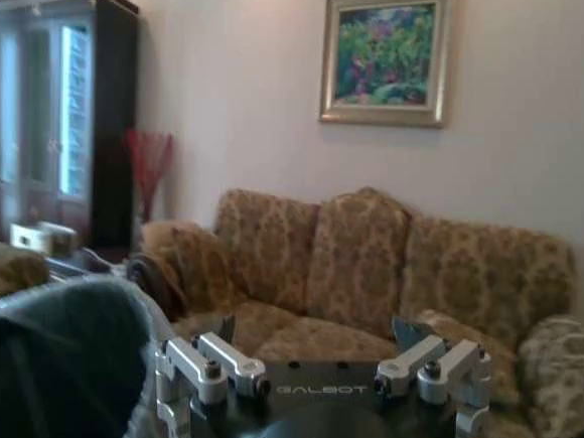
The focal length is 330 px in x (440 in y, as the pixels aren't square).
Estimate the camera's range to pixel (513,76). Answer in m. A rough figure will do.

Depth: 1.83 m.

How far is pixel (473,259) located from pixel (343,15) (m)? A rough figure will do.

Roughly 1.41 m in a straight line.

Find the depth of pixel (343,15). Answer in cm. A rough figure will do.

It's 217 cm away.

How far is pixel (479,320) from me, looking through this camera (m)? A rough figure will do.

The depth is 1.59 m.

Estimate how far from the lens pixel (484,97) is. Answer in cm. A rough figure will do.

189 cm.

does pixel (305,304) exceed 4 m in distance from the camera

no

